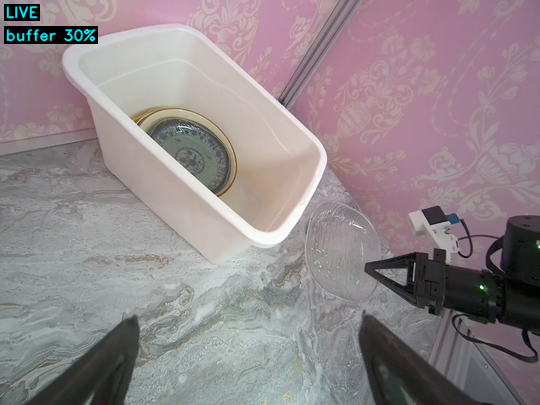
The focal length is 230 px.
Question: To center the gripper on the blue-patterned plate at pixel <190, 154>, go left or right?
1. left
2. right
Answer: 1. left

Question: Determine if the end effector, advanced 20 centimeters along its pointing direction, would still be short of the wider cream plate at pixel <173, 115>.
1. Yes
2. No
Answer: 1. Yes

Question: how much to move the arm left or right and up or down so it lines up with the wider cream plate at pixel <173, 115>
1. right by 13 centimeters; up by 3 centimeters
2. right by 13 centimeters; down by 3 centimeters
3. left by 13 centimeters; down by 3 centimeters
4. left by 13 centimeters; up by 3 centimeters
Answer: 4. left by 13 centimeters; up by 3 centimeters

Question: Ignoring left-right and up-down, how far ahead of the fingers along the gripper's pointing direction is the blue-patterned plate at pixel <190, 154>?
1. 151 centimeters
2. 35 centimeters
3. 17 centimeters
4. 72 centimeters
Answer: 2. 35 centimeters

